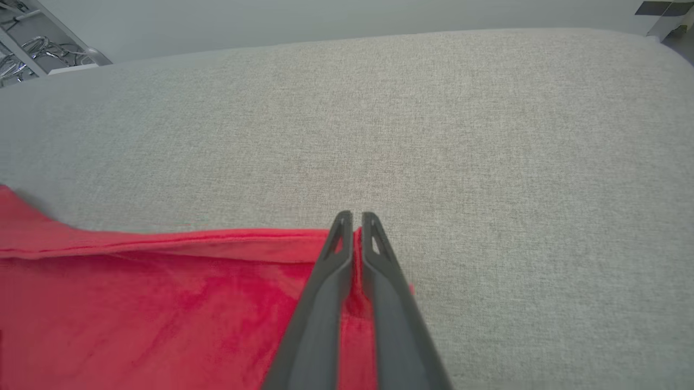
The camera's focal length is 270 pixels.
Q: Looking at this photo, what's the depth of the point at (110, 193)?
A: approximately 0.237 m
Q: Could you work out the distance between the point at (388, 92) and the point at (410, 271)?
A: approximately 0.161 m
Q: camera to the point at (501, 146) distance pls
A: approximately 0.201 m
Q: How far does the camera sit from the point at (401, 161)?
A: approximately 0.207 m
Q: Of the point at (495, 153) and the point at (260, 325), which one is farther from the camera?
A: the point at (495, 153)
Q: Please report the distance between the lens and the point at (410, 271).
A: approximately 0.170 m
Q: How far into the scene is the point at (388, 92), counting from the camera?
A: approximately 0.243 m
